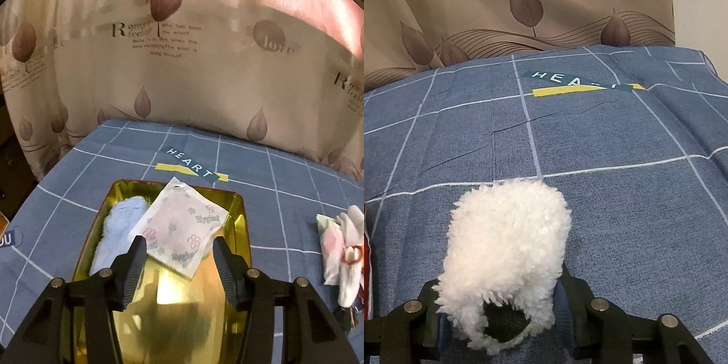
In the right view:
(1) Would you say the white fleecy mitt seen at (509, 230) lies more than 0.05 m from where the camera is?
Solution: yep
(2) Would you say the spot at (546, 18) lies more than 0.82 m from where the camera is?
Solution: nope
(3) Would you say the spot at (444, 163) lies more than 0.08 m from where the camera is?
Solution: yep
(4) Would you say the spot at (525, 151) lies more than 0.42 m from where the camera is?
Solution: nope
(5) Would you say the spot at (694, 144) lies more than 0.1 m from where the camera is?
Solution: yep
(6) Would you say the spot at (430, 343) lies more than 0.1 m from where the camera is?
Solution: nope
